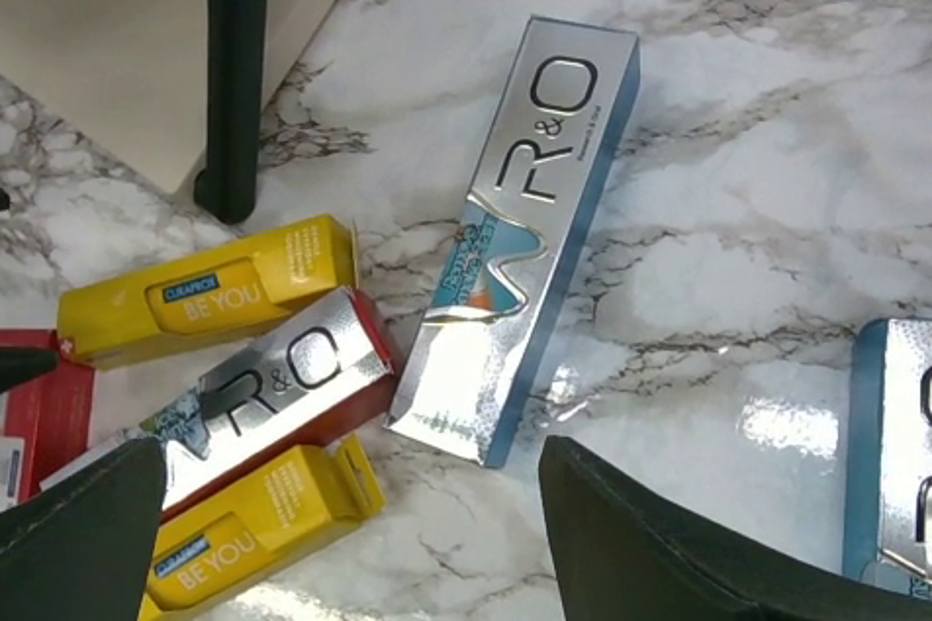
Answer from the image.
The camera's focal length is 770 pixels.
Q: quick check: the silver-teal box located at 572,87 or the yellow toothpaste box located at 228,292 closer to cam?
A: the silver-teal box
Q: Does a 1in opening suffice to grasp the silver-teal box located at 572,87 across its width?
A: no
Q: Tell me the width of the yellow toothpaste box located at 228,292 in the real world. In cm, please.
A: about 5cm
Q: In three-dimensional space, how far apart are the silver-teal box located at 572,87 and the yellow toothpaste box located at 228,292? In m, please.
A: about 0.18m
